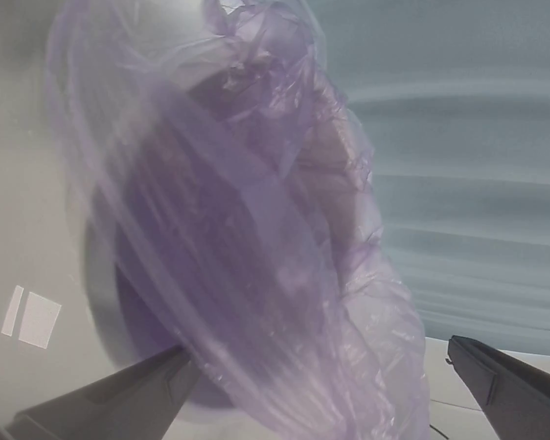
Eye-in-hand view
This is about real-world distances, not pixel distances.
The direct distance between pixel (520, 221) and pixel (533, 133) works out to 0.227 m.
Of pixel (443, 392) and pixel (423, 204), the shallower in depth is pixel (423, 204).
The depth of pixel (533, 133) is 0.240 m.
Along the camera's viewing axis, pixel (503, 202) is 0.391 m out.
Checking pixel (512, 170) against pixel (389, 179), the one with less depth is pixel (512, 170).
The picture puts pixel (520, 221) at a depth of 0.369 m.
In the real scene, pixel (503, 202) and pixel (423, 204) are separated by 0.179 m, point to point.
